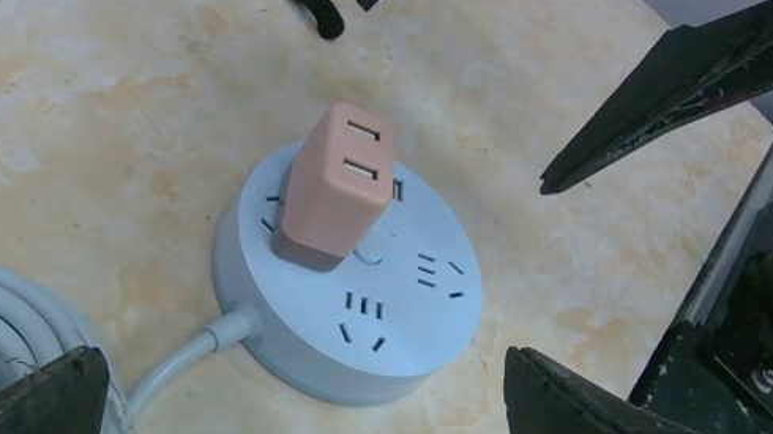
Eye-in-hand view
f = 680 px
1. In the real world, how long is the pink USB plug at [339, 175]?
59mm
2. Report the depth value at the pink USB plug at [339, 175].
214mm
